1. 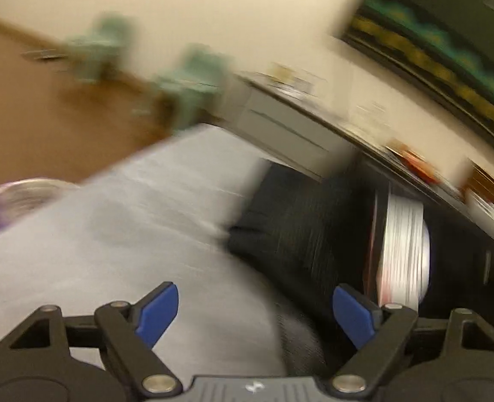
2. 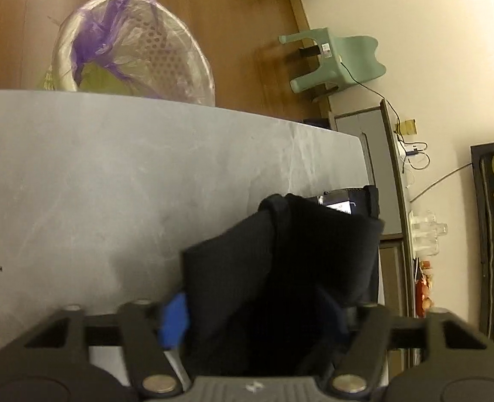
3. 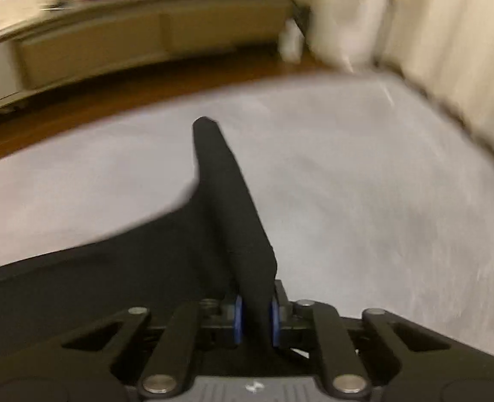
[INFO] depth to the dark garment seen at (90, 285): 0.21m
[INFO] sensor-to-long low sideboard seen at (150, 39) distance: 1.10m
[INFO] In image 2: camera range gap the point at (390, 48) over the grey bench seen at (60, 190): 1.47m
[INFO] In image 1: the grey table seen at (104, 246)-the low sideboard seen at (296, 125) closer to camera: the grey table
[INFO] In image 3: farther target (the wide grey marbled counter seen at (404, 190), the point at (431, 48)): the point at (431, 48)
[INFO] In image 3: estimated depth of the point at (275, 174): 0.32m
